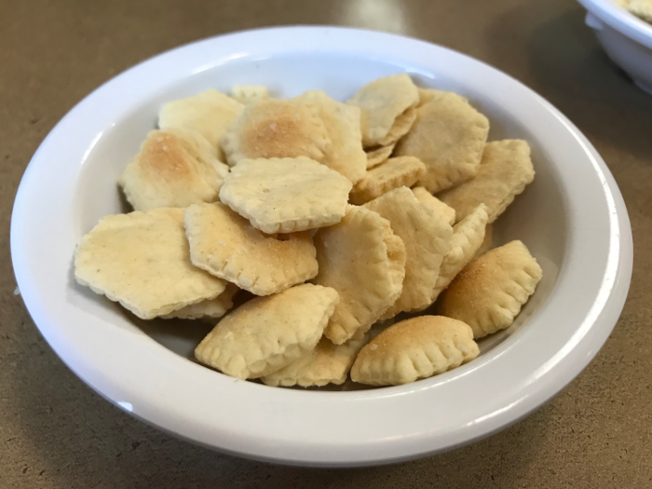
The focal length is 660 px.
Operator: how long the puffed cracker located at (143, 263) in real life
Answer in cm. Roughly is fine.
Robot: 3
Operator: How far from the camera would you say the puffed cracker located at (143, 263) is, in cm? Roughly is fine.
Robot: 12
